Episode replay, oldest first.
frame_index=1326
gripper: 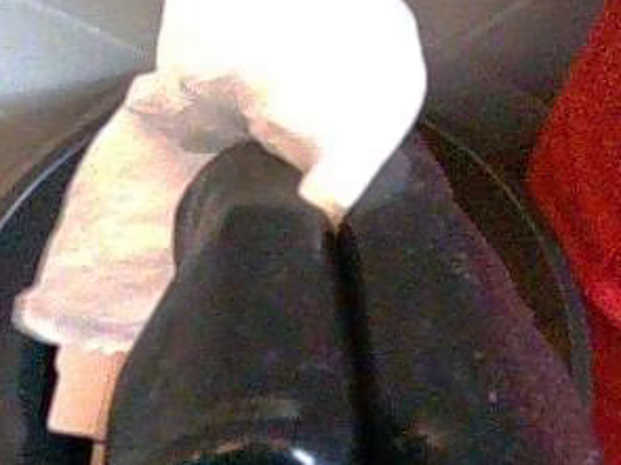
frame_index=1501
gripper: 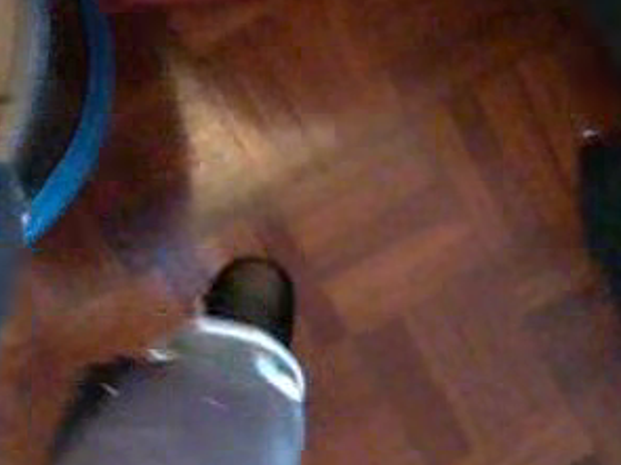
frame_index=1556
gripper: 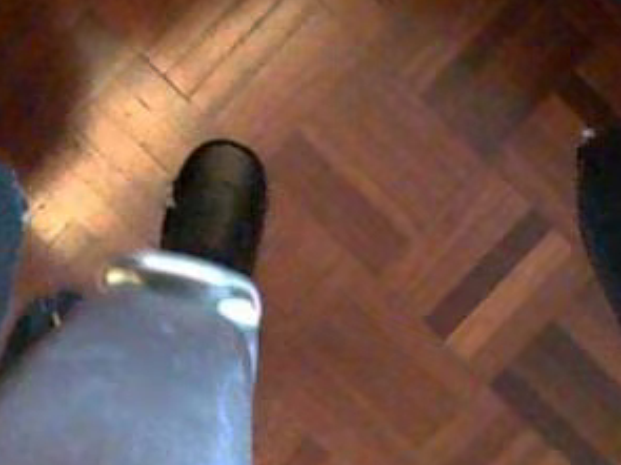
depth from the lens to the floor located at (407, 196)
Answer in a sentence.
Its depth is about 64 centimetres.
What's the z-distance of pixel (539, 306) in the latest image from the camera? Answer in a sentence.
I'd estimate 65 centimetres.
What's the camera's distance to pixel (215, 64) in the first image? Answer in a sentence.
It's about 8 centimetres away.
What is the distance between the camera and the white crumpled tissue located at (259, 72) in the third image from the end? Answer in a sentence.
That's 8 centimetres.
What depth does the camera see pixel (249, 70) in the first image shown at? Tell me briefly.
Around 8 centimetres.
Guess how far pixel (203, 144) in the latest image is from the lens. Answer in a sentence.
The depth is 64 centimetres.
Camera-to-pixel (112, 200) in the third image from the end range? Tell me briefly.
11 centimetres.
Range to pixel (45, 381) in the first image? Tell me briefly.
Looks like 44 centimetres.
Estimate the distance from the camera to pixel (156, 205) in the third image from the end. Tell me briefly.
Around 11 centimetres.
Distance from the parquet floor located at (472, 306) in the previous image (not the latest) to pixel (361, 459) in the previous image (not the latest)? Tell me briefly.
~15 centimetres
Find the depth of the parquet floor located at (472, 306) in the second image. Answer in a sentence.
It's about 67 centimetres away.
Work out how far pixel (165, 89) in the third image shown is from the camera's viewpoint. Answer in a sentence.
It's 63 centimetres away.
